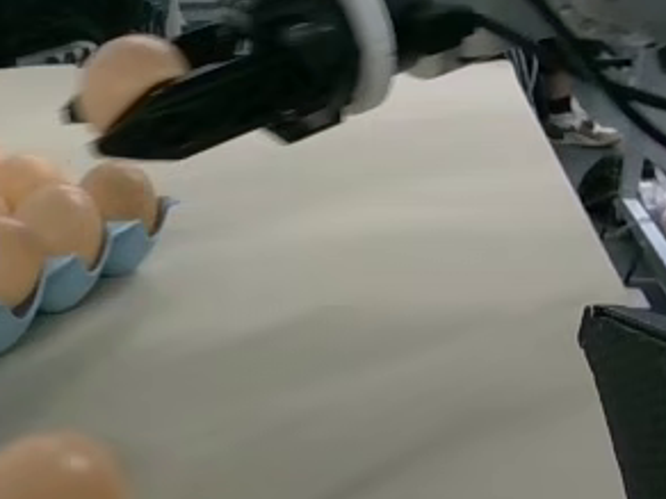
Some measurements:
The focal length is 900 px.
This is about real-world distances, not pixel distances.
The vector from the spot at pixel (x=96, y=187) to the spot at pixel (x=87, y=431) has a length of 13.1 centimeters.
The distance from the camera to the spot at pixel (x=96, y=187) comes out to 38.1 centimeters.
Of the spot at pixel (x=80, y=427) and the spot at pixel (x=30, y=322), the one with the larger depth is the spot at pixel (x=30, y=322).
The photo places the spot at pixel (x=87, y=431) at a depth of 28.6 centimeters.
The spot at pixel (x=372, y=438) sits 28.4 centimeters from the camera.
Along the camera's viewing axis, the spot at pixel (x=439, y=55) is 38.3 centimeters out.
